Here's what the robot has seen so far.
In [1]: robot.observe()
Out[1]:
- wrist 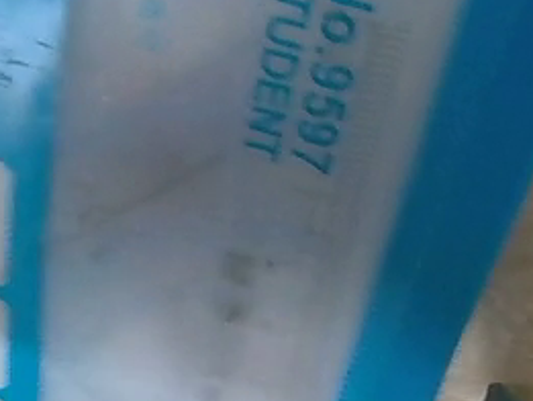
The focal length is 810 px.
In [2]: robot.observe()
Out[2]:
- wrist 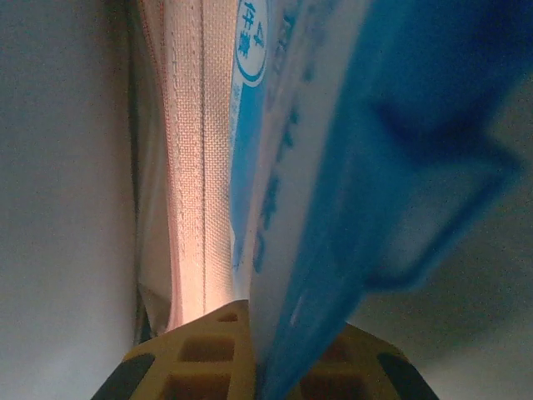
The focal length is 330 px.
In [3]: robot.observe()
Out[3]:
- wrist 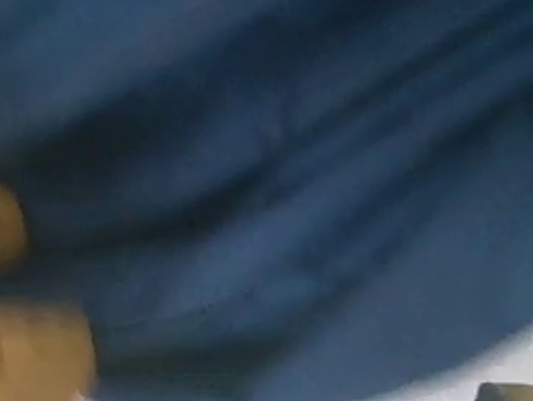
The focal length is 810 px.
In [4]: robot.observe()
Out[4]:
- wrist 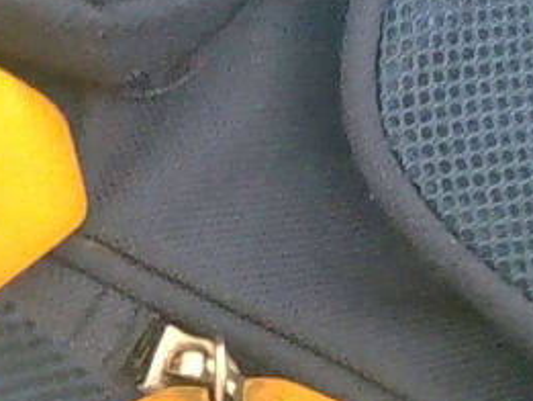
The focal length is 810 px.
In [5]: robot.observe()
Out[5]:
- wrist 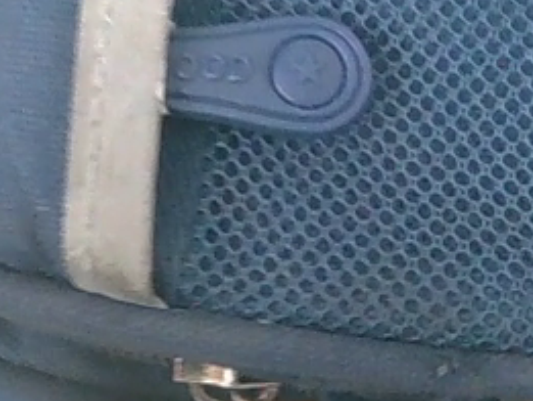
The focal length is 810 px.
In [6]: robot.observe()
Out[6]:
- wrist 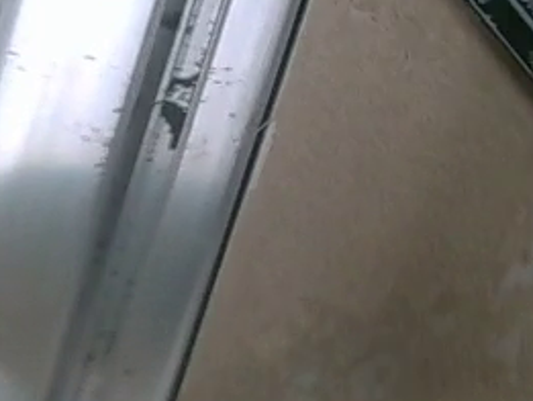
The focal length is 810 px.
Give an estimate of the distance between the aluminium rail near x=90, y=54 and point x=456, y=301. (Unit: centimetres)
6.6

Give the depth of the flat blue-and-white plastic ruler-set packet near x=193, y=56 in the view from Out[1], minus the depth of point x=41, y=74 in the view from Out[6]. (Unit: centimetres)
-3.1

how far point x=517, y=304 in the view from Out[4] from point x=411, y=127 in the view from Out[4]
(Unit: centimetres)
2.5

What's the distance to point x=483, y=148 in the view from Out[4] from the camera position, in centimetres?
10.4

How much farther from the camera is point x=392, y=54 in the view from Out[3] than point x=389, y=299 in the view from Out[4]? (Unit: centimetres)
7.6

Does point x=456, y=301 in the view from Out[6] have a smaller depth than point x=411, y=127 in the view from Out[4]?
No.

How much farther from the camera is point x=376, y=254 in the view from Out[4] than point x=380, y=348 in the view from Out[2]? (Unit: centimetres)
4.8

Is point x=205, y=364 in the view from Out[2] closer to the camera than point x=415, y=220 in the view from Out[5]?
Yes.

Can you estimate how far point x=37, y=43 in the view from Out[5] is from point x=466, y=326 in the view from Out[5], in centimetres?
5.5

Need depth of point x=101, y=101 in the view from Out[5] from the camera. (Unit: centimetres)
8.3

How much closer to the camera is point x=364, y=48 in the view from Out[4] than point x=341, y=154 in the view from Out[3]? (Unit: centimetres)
9.3

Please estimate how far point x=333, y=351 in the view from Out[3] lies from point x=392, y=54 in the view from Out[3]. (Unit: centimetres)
7.9

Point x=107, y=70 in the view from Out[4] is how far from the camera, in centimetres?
10.6

